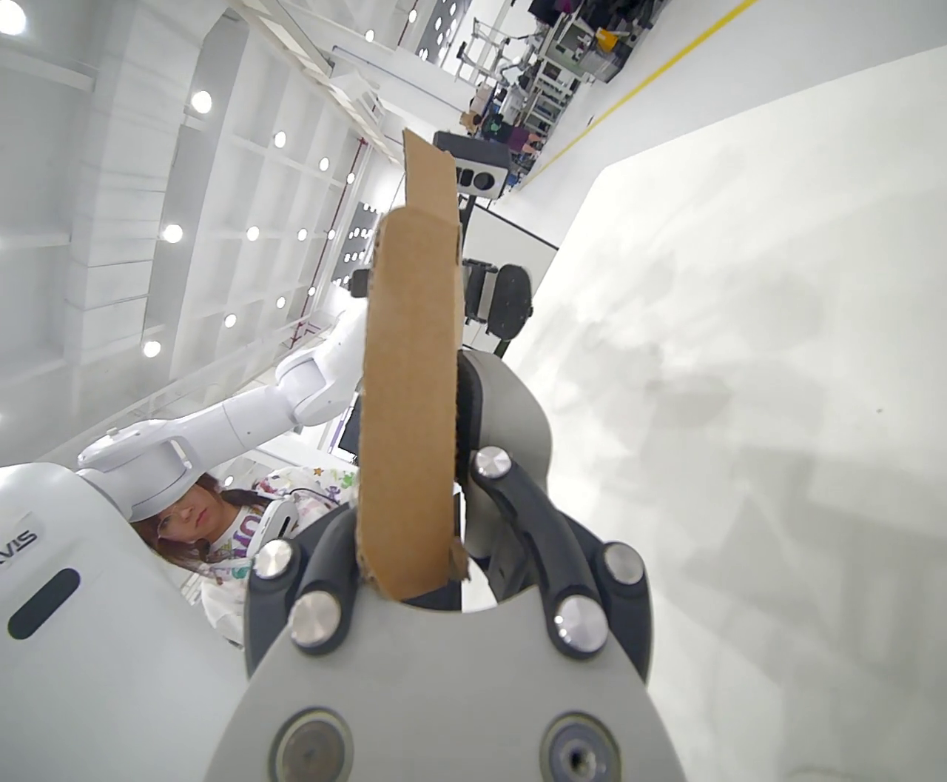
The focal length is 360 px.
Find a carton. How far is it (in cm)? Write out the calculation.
Position in the image: (410, 371)
Opposite edges: (363, 365), (457, 367)
Size in pixels = sqrt((457 - 363)^2 + (367 - 365)^2) = 94 px
True size ≈ 2.1 cm
Depth = focal length * true size / size in pixels = 360 * 2.1 / 94 = 8.0 cm
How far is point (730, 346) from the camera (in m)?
0.221
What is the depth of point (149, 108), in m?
3.054
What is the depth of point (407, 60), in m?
3.454
